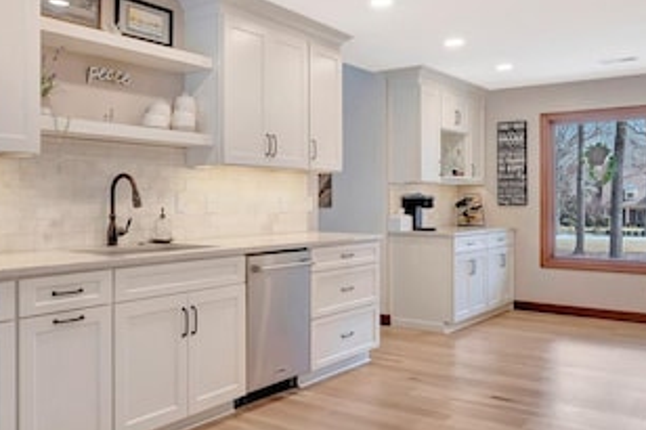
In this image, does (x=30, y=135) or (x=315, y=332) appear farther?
(x=315, y=332)

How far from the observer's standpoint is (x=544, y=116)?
710 cm

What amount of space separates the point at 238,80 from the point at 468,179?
3.80 metres

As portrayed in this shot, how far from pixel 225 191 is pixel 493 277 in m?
3.50

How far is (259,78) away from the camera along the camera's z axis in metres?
4.01

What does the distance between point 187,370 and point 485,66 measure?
4.26 metres

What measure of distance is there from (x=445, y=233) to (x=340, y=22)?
2285mm

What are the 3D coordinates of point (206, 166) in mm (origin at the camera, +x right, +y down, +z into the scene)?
(-748, -304, 3926)

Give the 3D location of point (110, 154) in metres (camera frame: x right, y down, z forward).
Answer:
(-1.19, -0.34, 3.37)

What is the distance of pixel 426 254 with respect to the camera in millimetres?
5930

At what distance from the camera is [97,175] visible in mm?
3298

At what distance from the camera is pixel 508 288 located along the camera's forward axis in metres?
7.07

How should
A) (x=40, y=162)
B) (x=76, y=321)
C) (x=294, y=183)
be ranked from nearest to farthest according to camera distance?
(x=76, y=321) < (x=40, y=162) < (x=294, y=183)

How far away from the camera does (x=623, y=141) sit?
6.91 meters

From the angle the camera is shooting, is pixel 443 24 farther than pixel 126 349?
Yes

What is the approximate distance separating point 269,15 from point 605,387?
10.5ft

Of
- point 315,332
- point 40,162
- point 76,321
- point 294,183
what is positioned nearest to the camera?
point 76,321

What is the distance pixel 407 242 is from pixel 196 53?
3.01 m

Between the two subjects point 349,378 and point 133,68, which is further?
point 349,378

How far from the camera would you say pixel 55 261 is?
2.51m

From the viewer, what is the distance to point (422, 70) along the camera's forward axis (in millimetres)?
6074

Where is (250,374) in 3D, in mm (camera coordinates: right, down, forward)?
(-421, 900, 3524)

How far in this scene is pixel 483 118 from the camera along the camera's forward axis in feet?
24.3
